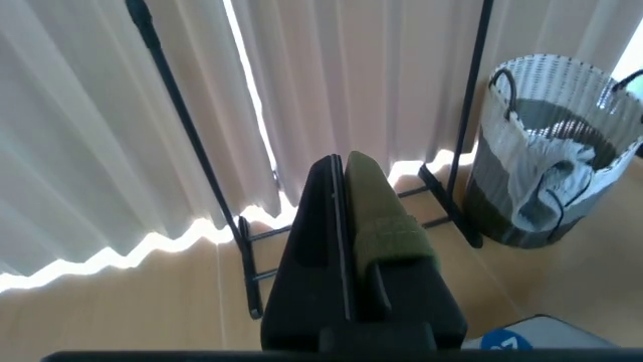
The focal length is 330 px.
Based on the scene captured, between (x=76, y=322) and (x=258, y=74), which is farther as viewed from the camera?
(x=76, y=322)

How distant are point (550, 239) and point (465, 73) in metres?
0.590

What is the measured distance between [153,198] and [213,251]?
28.2cm

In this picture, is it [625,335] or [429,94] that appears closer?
[625,335]

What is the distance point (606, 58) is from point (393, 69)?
0.882 metres

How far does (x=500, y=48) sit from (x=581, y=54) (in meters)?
0.373

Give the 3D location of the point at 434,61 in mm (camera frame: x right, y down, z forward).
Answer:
(373, -371, 1051)

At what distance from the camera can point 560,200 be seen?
2.197ft

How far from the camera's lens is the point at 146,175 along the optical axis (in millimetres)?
1029

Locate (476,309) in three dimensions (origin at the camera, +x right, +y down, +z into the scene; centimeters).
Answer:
(45.6, 37.2, 93.8)

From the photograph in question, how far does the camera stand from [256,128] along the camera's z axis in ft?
3.323

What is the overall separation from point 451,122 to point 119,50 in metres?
1.082

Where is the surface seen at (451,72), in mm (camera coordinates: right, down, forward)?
(446, -350, 1097)

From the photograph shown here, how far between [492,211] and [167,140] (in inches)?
39.79

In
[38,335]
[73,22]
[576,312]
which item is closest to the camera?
[73,22]

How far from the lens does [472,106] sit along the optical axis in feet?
3.845

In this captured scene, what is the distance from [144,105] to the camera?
2.995 feet

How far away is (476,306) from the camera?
0.945 metres

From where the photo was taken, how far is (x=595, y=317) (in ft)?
2.889

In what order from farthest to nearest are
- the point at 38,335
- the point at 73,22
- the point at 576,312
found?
the point at 38,335, the point at 576,312, the point at 73,22

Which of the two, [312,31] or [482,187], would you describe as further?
[482,187]

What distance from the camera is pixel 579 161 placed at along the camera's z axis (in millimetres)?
649

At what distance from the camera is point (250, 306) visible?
100.3cm
